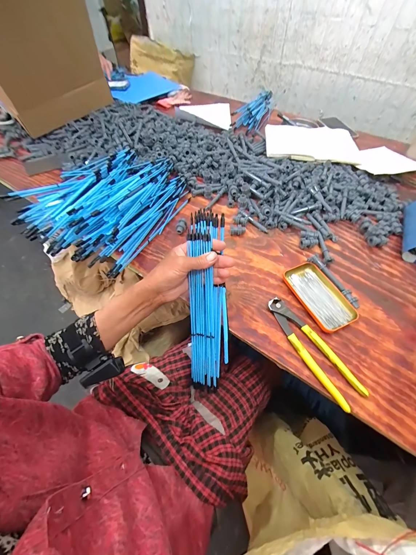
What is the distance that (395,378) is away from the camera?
38.9 centimetres

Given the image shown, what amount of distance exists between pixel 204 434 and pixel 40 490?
0.376 metres

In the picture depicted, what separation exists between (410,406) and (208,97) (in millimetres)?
1383

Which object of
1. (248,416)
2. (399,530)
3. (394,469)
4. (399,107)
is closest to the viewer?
(399,530)

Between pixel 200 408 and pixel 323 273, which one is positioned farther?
pixel 200 408

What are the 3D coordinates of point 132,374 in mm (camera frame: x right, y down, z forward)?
(-181, 233, 566)

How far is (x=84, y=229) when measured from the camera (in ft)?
1.783

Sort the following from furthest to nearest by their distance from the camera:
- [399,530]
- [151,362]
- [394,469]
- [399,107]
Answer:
[399,107]
[394,469]
[151,362]
[399,530]

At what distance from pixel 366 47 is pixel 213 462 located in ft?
7.343

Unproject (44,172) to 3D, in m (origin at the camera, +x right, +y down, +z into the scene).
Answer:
(-0.553, -0.353, 0.796)

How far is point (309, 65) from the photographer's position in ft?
5.599

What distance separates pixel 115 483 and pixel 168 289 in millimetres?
250

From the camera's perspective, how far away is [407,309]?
0.459m

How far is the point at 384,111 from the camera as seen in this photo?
1.591 meters

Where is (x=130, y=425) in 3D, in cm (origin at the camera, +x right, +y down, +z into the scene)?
(-14.8, 28.0, 44.6)

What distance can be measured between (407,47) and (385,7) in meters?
0.242

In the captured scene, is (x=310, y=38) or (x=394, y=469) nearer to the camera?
(x=394, y=469)

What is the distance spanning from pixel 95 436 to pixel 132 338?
0.608 metres

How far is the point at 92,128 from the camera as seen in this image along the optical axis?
90.2 cm

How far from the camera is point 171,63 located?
2.126 metres

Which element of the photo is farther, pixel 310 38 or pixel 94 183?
pixel 310 38

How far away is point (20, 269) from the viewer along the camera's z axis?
1673 millimetres

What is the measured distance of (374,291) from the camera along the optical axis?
0.481m
